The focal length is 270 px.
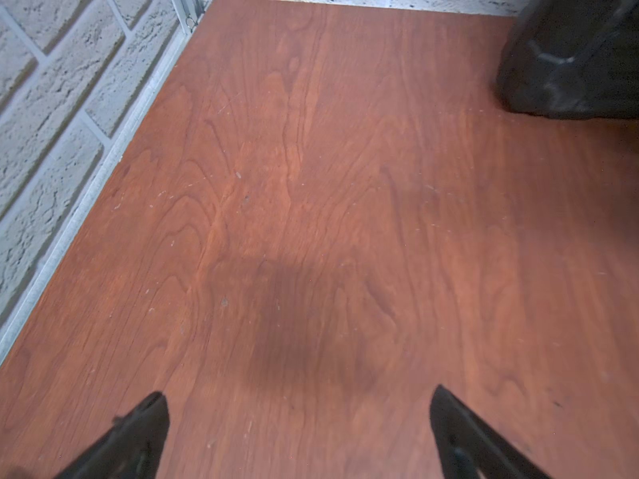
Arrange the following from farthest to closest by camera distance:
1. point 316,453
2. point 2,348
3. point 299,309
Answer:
point 2,348 > point 299,309 > point 316,453

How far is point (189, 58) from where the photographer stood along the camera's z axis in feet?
1.074

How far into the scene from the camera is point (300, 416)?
0.175 meters

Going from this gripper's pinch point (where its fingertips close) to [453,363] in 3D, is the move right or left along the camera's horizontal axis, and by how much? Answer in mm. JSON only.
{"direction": "right", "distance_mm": 97}

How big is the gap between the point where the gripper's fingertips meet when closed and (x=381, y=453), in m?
0.113

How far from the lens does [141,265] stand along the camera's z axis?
21.8 cm

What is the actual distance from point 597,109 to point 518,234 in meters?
0.132

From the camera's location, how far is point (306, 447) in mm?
168

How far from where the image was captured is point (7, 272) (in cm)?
22.1

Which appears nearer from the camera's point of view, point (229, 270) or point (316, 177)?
point (229, 270)

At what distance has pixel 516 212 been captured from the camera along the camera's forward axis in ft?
0.780

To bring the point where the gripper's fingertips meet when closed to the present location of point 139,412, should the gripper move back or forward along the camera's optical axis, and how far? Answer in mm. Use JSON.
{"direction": "back", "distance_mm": 17}

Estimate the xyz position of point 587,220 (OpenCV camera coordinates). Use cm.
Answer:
(21.5, -1.4, 23.5)

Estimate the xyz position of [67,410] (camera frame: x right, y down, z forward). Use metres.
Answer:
(-0.178, 0.113, 0.174)

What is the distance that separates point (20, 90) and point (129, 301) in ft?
0.642

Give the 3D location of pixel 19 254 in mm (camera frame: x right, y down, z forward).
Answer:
(-277, 13, 228)

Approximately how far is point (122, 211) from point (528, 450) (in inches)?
13.81

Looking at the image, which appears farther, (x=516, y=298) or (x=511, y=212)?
(x=511, y=212)

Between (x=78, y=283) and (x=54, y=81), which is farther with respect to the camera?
(x=54, y=81)

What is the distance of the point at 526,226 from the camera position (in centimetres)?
23.2

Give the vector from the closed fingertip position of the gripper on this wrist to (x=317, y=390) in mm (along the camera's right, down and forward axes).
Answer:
(5, 43, 87)

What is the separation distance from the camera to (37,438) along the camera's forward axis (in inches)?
6.57

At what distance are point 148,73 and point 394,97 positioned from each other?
1.052 ft

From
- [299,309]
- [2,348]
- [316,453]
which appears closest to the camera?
[316,453]

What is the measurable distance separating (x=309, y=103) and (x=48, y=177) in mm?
267

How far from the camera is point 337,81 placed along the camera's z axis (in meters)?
0.305

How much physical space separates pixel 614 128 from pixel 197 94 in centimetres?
41.6
